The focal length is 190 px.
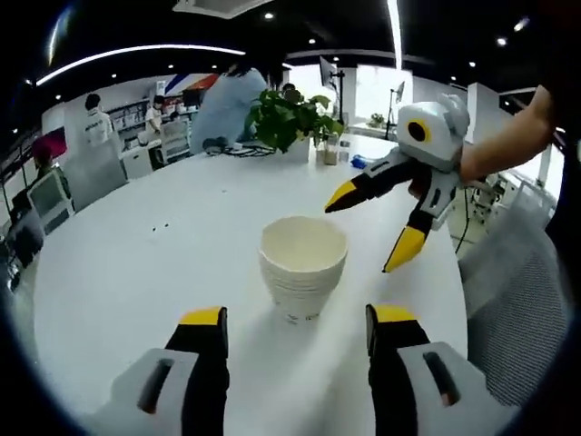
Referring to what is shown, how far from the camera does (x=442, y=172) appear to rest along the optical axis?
0.544 ft

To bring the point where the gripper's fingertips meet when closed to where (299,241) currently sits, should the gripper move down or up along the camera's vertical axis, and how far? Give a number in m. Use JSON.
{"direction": "up", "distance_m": 0.028}

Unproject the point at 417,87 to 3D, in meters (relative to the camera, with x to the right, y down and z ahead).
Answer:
(3.433, -3.652, 3.640)

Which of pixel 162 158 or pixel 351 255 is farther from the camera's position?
pixel 162 158

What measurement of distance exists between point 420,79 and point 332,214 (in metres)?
6.03

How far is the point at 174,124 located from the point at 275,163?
258.5 cm

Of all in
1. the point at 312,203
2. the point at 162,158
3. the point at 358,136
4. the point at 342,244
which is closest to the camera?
the point at 342,244

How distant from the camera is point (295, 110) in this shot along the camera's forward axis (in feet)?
2.03

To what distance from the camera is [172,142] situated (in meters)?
2.25

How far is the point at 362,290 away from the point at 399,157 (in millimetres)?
187

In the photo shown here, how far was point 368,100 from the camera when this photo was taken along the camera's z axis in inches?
176.71

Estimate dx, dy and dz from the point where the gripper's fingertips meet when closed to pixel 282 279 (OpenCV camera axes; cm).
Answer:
(-0.7, -0.5, 1.2)

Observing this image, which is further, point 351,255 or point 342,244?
point 351,255

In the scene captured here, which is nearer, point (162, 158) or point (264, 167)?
point (264, 167)

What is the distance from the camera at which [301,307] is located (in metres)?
0.16

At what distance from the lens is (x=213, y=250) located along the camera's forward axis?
311 mm

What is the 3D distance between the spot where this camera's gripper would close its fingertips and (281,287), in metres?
0.02

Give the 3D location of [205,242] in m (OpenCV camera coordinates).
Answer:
(-0.167, 0.047, 0.328)

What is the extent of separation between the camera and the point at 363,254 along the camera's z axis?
30.9 centimetres

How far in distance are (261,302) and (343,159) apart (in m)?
0.72

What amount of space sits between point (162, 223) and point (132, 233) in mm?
88

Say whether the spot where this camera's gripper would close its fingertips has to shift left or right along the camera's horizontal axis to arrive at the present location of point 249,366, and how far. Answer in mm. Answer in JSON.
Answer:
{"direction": "left", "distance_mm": 46}

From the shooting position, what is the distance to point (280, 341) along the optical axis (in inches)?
7.19

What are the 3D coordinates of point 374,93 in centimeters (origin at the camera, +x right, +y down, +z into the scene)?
(226.5, -355.1, 429.8)

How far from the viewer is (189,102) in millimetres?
2845

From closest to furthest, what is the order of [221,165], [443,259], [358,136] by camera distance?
1. [443,259]
2. [221,165]
3. [358,136]

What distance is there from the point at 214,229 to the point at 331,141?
57.3 cm
